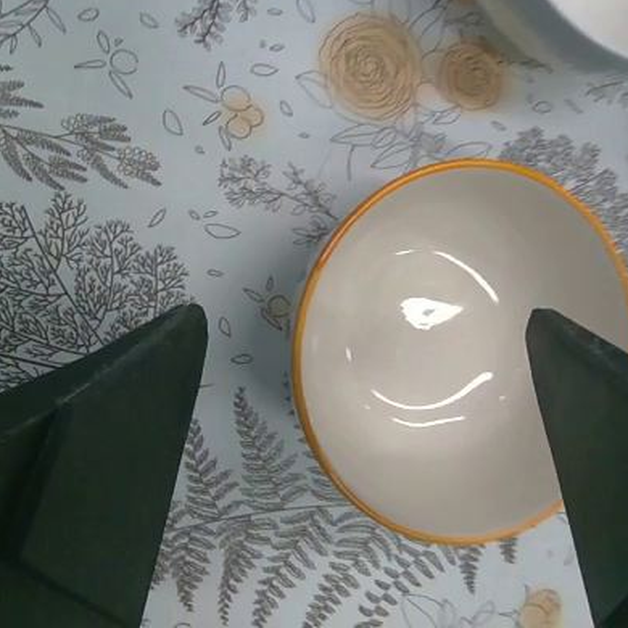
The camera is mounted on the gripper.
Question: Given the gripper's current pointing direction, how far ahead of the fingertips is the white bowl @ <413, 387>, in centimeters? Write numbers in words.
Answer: three centimetres

